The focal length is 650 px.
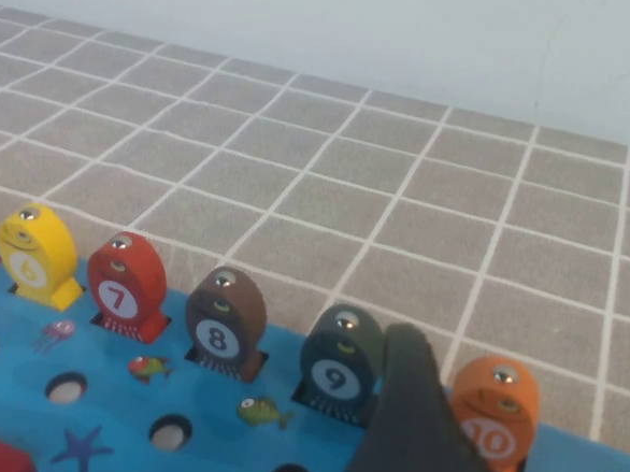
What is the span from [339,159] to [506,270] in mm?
108

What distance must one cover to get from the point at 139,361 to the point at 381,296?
96mm

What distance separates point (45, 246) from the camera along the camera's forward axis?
0.725ft

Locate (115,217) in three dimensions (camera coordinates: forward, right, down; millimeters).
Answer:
(287, -89, -8)

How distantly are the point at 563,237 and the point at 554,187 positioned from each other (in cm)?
4.0

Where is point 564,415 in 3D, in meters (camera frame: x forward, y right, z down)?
(0.217, 0.082, 0.059)

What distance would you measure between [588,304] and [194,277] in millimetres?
155

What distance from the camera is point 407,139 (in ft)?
1.171

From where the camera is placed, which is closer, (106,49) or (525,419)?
(525,419)

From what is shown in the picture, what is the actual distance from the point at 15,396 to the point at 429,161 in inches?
8.77

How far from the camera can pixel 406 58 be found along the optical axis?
1.266 feet

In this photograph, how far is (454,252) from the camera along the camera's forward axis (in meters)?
0.280

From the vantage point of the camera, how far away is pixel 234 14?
0.418m

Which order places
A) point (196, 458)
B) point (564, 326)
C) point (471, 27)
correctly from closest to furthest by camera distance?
point (196, 458), point (564, 326), point (471, 27)

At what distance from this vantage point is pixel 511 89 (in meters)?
0.371

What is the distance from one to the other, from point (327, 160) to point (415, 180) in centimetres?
4.6

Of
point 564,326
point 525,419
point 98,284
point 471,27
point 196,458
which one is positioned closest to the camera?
point 525,419

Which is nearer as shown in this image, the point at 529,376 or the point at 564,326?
the point at 529,376

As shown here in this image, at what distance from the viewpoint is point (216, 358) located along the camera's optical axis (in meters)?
0.209

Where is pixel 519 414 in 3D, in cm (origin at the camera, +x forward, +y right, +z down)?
(17.0, 5.3, 4.6)

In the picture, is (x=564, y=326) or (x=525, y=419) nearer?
(x=525, y=419)

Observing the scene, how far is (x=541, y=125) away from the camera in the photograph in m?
0.374

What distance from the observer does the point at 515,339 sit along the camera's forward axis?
241 mm
